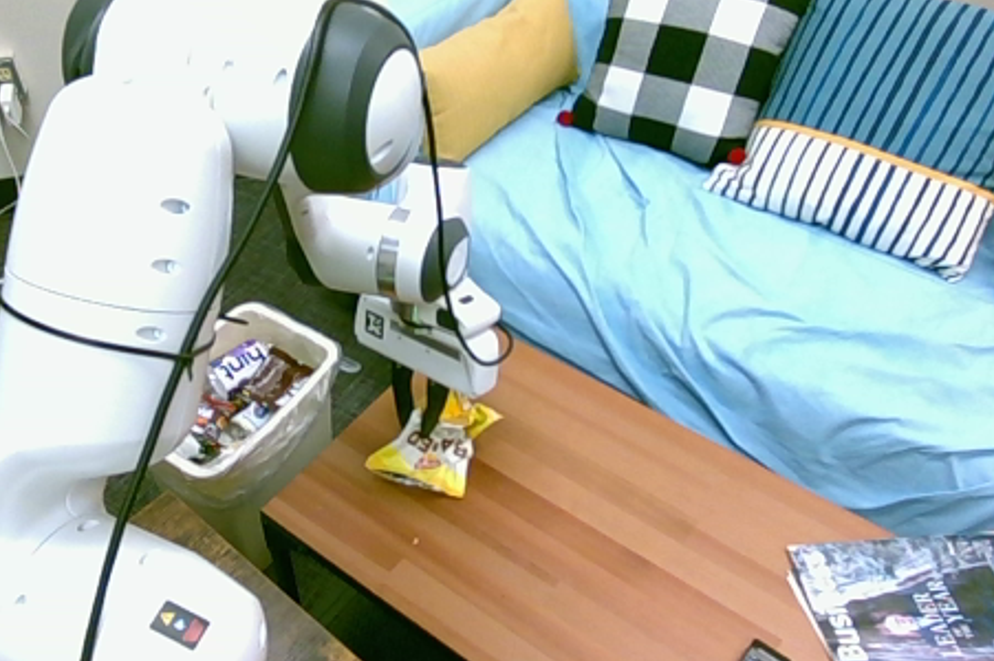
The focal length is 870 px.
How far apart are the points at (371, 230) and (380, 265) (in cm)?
3.6
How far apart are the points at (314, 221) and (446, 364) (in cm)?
26.2
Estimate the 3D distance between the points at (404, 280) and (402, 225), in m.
0.054
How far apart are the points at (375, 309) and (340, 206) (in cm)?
20.7
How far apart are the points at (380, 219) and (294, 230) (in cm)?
8.7
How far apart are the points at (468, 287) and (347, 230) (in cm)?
18.8
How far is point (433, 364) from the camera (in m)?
1.020
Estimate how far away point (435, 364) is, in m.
1.018
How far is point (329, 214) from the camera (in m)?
0.867
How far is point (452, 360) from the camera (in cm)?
99.5
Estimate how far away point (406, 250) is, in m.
0.854
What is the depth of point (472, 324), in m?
0.952
